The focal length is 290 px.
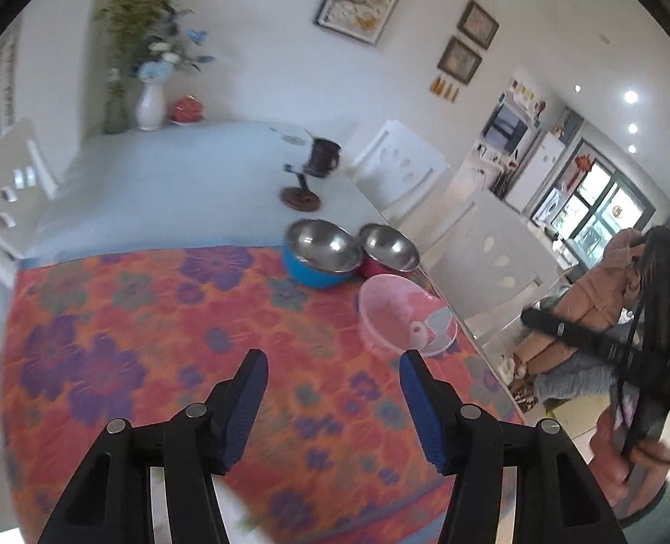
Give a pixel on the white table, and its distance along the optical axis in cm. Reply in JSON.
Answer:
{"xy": [171, 175], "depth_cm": 53.7}

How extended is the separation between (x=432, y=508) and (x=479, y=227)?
722 millimetres

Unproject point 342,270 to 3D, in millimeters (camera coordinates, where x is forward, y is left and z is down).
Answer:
(395, -10, -2)

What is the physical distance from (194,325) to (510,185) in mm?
5560

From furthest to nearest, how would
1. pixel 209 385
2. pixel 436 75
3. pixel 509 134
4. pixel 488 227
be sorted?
pixel 509 134
pixel 436 75
pixel 488 227
pixel 209 385

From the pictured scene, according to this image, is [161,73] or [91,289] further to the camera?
[161,73]

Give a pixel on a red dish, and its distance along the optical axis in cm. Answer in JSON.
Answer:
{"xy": [187, 108], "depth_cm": 69.3}

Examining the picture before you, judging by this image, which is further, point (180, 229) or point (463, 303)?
point (463, 303)

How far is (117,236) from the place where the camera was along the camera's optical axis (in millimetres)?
374

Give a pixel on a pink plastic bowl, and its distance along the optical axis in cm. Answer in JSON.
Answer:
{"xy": [406, 313], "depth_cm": 44.1}

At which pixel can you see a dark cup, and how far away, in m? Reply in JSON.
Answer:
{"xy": [325, 156], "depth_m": 0.694}

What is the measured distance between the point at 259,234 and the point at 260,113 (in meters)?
0.682

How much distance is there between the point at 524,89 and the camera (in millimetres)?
2882

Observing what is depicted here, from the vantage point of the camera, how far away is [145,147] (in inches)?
23.09

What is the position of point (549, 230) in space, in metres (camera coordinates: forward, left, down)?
(3.123, -2.964, -0.604)

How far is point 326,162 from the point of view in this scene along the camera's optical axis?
0.707 meters

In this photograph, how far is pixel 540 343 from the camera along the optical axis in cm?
140.8

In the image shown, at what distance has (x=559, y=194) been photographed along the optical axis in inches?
179.48

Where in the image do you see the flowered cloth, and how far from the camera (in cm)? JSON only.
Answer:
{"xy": [171, 343], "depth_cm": 29.4}

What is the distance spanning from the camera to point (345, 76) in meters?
0.928

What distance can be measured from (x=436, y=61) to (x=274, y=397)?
1.413 meters

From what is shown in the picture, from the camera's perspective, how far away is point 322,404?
31.4 centimetres
